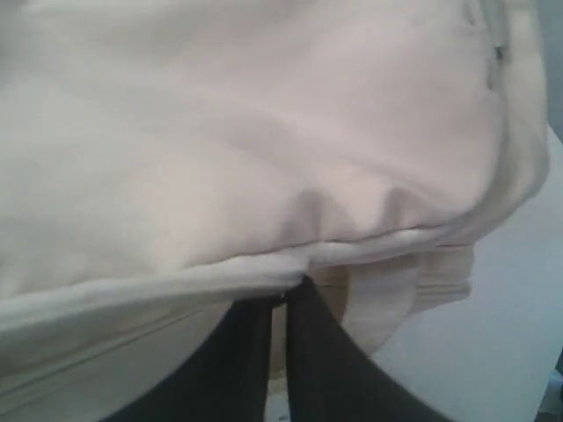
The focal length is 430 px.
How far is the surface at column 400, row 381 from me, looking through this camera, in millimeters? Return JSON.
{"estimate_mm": 383}

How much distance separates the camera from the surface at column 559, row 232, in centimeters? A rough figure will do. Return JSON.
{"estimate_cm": 50}

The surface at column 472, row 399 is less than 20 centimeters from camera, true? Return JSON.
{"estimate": false}

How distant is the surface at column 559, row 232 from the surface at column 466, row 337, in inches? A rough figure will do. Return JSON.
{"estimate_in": 7}

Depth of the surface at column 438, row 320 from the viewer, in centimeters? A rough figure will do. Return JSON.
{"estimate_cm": 41}

